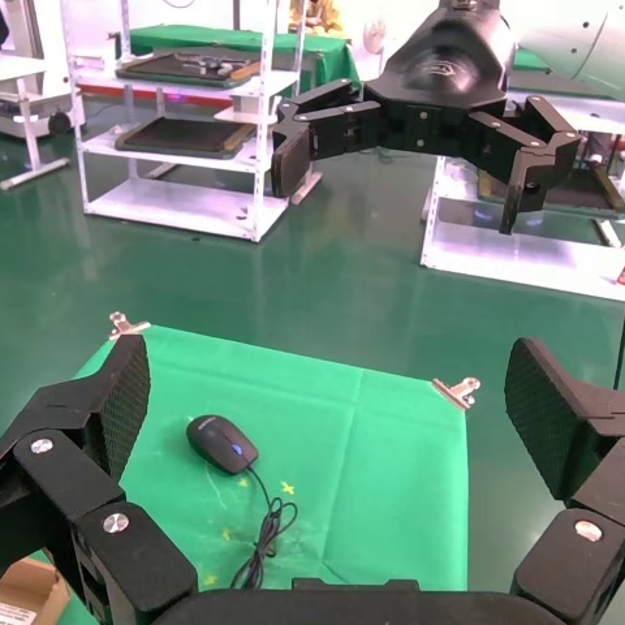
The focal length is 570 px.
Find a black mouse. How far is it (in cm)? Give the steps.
Location: (220, 443)
Edges: (194, 420), (248, 467)
Apparent size = sqrt((248 - 194)^2 + (467 - 420)^2) = 72 px
True size: about 9.7 cm
Depth = focal length * true size / apparent size = 570 * 9.7 / 72 = 76.8 cm
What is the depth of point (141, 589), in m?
0.075
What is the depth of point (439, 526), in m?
0.685
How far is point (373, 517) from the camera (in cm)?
69.1
